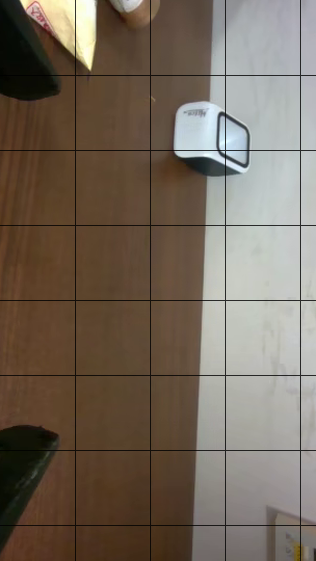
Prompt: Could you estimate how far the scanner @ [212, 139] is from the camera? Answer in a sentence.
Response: The scanner @ [212, 139] sits about 49.5 cm away.

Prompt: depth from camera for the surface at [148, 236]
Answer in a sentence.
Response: The camera is 45.9 cm from the surface at [148, 236].

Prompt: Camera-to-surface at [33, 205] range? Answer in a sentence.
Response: I'd say 29.5 cm.

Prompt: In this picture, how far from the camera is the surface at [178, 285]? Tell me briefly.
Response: Looks like 54.2 cm.

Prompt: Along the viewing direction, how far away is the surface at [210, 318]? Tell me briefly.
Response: 62.3 cm or so.

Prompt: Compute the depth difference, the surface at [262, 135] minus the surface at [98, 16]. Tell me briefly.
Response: 23.3 cm, approximately.

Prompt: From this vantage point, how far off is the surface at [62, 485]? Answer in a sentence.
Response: The depth is 34.0 cm.

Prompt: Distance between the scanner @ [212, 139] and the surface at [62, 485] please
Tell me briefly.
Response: roughly 47.3 cm

